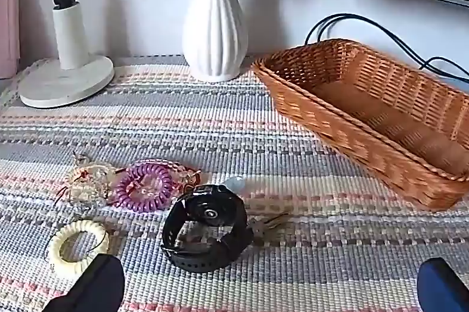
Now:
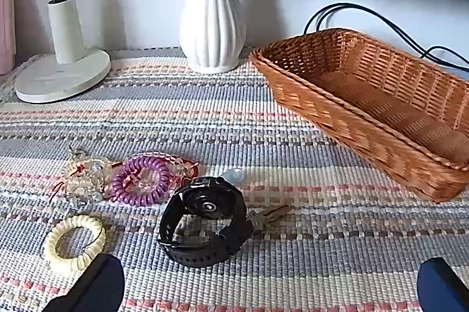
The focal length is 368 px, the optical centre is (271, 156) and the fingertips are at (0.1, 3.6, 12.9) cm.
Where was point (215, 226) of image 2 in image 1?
[217, 233]
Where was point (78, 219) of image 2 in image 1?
[82, 223]
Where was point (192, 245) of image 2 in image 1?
[193, 251]
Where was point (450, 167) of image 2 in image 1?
[446, 177]
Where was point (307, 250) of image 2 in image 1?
[306, 258]
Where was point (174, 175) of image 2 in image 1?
[176, 183]
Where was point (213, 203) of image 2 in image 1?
[215, 211]
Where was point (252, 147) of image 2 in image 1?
[253, 156]
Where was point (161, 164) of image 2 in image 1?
[163, 171]
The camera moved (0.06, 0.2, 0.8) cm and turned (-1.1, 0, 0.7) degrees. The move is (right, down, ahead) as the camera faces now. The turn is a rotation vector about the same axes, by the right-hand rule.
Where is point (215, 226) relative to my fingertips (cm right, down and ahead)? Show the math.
Same point in image 1: (217, 233)
Lens distortion: small
With the camera's turn undone = (217, 233) rotated by (1.1, 0, -0.7) degrees = (218, 226)
Parallax in x = 218 - 215 = 3 px, too small to triangulate
Depth: about 29.2 cm
Right of the camera: about -4.5 cm
Down from the camera: about 5.7 cm
Offset = (right, down, depth) - fingertips = (-4.5, 5.7, 29.2) - (0.1, 3.6, 12.9) = (-4.6, 2.1, 16.3) cm
Is that point where the fingertips would close? no
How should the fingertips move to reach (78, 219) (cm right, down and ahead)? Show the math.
Same point in image 1: (82, 223)
Lens distortion: too large to triangulate
Depth: about 27.3 cm
Right of the camera: about -16.1 cm
Down from the camera: about 5.3 cm
Offset = (right, down, depth) - fingertips = (-16.1, 5.3, 27.3) - (0.1, 3.6, 12.9) = (-16.2, 1.7, 14.4) cm
Is that point where the fingertips would close? no
